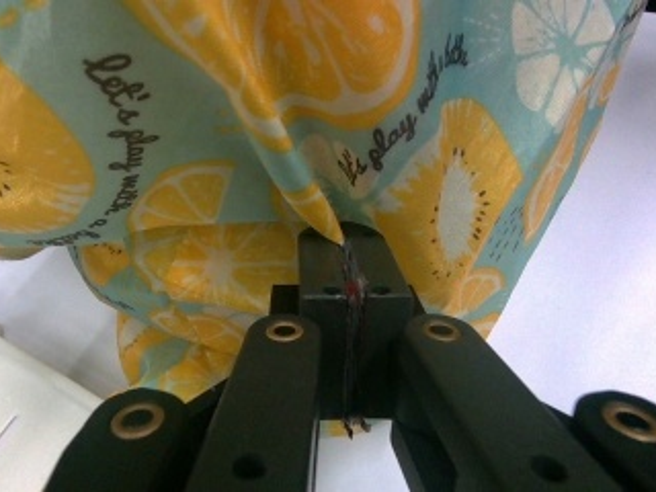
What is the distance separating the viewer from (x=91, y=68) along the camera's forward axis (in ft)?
0.266

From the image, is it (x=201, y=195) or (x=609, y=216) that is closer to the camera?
(x=201, y=195)

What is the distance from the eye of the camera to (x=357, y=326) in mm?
81

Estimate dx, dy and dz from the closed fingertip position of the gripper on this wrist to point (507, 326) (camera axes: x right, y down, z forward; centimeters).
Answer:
(8.2, 3.1, 10.1)

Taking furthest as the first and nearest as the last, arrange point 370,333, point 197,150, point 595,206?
1. point 595,206
2. point 197,150
3. point 370,333

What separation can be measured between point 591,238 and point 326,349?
0.204m

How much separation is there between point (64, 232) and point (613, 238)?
0.245m

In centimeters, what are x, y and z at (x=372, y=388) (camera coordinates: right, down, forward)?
(0.8, 2.7, 8.6)

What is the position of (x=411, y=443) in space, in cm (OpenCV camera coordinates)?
(1.4, 3.4, 7.8)

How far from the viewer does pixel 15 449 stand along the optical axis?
19.1 cm

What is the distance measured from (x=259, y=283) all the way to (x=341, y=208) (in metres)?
0.035

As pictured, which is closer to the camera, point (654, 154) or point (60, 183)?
point (60, 183)

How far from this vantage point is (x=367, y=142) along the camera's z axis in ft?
0.342

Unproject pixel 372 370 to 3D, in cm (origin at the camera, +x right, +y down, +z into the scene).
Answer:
(0.8, 2.3, 8.4)

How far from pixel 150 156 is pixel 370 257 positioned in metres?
0.055

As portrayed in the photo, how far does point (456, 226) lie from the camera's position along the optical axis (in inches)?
4.48

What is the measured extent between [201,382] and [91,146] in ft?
0.378

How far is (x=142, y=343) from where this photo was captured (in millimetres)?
186

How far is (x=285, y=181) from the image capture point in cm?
8.5

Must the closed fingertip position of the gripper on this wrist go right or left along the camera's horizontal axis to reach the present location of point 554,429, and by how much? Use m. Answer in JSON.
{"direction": "right", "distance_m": 0.026}

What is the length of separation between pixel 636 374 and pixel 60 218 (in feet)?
0.750

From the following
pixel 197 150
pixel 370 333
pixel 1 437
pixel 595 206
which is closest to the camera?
pixel 370 333

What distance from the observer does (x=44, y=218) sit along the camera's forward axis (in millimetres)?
101

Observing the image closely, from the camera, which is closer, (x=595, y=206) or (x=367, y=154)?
(x=367, y=154)

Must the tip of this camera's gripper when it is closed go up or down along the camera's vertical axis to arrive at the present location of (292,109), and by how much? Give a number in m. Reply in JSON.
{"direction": "up", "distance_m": 0.035}

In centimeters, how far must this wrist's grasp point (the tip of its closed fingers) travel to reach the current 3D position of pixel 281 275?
1.6

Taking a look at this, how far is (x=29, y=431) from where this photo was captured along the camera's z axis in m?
0.195
